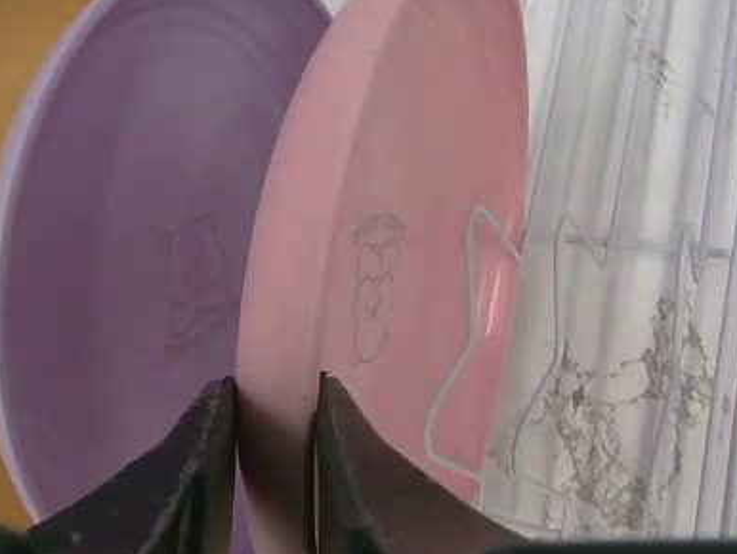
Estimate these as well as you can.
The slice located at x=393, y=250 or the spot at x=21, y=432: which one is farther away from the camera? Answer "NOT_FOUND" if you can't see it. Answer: NOT_FOUND
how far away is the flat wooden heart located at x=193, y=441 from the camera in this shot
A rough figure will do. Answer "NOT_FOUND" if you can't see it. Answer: NOT_FOUND
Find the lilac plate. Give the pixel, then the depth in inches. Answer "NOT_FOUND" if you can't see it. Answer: x=140, y=226, 8 inches
